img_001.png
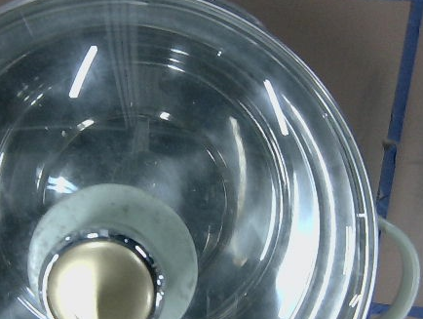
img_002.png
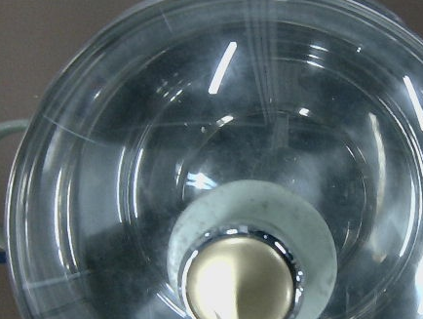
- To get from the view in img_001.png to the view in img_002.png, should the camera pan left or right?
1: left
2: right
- 1
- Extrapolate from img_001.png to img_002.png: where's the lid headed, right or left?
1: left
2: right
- 2
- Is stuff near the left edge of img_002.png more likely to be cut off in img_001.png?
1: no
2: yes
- 2
